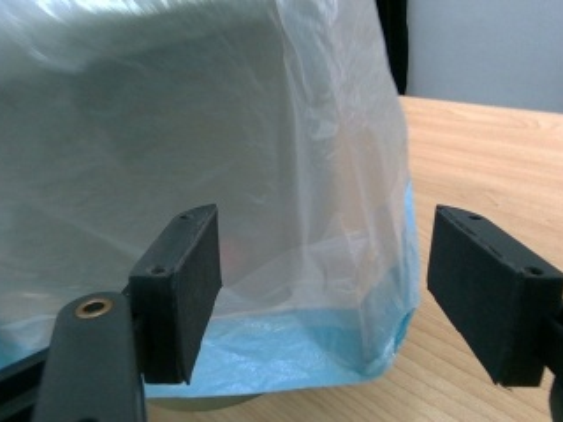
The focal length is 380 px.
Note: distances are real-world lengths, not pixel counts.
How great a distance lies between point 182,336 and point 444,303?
0.212ft

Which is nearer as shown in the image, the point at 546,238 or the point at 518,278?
the point at 518,278

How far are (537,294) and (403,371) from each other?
0.163m

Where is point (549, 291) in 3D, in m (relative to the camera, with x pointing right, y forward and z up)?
(0.048, 0.067, -0.014)

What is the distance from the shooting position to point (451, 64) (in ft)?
5.590

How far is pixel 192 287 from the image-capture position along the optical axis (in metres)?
0.078

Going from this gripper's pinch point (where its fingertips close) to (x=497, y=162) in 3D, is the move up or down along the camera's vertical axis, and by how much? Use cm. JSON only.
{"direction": "up", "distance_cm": 5.4}

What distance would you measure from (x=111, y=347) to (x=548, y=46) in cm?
186.5

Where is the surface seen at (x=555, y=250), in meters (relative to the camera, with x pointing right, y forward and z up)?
(0.193, 0.264, -0.028)

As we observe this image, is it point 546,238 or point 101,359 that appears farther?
point 546,238

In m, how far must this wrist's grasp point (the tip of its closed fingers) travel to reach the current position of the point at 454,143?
0.368

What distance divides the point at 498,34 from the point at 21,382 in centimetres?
188.5

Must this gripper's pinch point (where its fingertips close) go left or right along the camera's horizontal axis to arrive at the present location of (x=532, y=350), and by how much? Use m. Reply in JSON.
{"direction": "right", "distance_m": 0.036}

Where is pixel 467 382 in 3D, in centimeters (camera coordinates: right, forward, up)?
(9.9, 20.0, -9.1)

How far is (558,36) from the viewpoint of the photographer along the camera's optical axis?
1407 mm

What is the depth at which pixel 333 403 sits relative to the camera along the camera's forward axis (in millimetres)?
203

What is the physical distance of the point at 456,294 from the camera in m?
0.090

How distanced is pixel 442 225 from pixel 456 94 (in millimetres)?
1915

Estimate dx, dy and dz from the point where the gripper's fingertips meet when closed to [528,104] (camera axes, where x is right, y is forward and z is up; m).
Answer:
(1.043, 1.481, 0.461)

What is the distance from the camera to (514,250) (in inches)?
2.99

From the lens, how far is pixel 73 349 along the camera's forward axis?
5.7 cm

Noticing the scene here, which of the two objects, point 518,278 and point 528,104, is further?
point 528,104

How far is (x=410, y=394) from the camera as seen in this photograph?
200 millimetres

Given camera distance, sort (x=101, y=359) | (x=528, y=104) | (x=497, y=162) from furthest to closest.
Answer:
(x=528, y=104) > (x=497, y=162) > (x=101, y=359)

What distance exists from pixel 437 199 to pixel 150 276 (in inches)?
12.52

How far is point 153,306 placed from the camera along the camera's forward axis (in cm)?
6.9

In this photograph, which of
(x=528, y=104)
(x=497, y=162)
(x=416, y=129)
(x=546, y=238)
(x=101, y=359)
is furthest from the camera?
(x=528, y=104)
